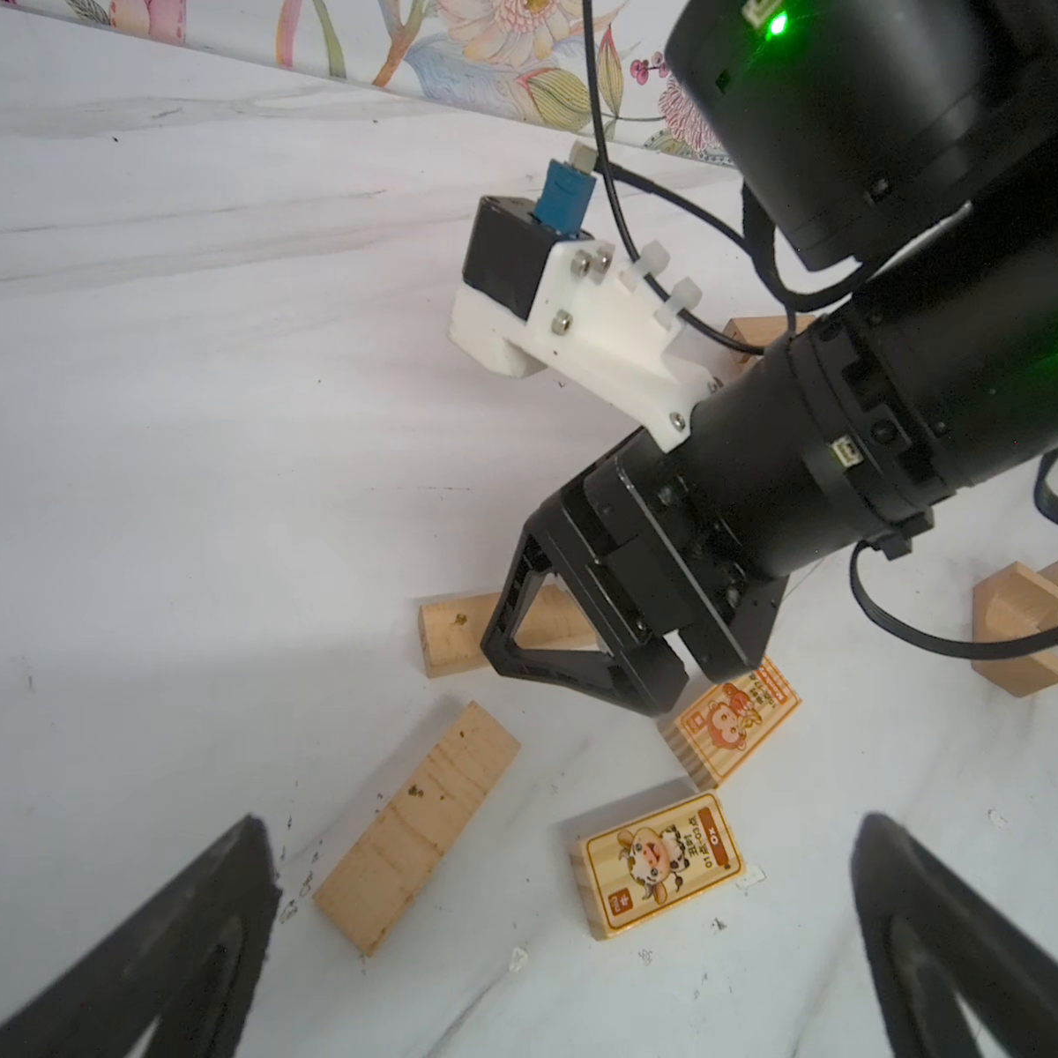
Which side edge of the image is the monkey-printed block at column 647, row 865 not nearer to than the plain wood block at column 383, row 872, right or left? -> left
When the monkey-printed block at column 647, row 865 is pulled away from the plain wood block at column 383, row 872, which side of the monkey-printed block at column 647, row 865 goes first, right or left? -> right
